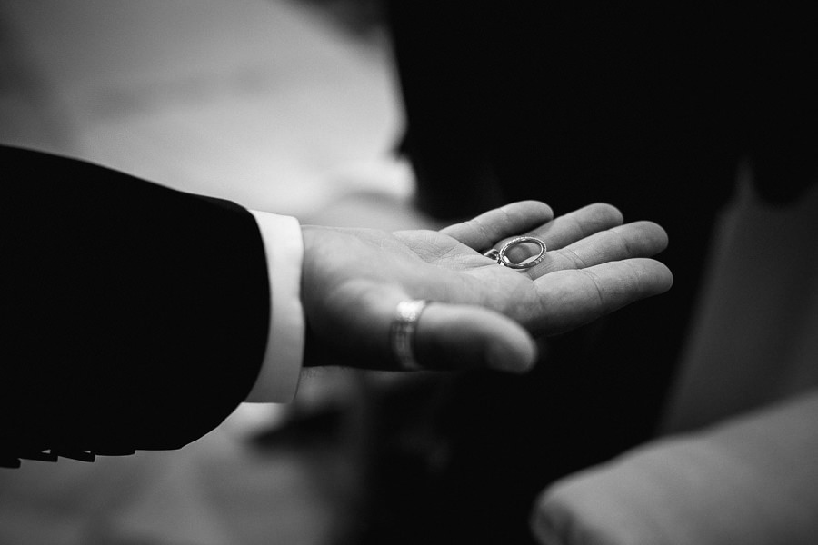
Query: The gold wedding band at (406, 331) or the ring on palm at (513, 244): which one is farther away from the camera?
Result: The ring on palm.
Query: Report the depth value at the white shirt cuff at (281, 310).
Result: Somewhere near 267 mm.
